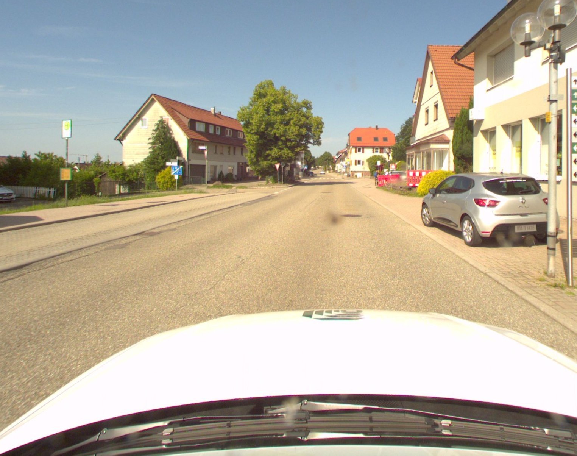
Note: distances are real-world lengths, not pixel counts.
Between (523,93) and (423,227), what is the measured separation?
623 centimetres

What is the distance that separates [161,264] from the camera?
21.8 feet

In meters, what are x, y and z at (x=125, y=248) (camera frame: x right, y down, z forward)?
(-3.35, 0.37, 8.23)

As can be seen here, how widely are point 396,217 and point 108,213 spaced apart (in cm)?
1007

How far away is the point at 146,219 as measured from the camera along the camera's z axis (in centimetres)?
1280

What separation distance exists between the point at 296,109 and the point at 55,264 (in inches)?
1556

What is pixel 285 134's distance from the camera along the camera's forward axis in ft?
128

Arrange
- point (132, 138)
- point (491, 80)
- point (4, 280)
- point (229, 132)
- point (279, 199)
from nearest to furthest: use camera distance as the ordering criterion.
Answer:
point (4, 280) < point (491, 80) < point (279, 199) < point (132, 138) < point (229, 132)

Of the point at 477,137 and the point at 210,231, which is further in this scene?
the point at 477,137

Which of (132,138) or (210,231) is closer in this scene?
(210,231)

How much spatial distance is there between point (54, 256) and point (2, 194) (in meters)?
23.1

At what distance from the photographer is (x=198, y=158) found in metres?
47.3

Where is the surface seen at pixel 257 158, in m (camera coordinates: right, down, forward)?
(-3.54, -8.23, 43.56)

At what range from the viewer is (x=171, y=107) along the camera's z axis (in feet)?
151

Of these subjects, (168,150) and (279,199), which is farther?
(168,150)

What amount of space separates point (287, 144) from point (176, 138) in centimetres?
1379

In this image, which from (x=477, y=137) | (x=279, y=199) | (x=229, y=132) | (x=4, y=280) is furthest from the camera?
(x=229, y=132)

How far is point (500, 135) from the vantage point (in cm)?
1279

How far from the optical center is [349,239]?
840 centimetres

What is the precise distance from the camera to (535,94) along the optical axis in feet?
34.0

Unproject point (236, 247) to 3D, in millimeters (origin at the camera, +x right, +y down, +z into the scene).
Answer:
(-1044, 356, 7987)

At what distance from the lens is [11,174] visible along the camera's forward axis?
30.9 metres

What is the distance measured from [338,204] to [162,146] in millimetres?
32997
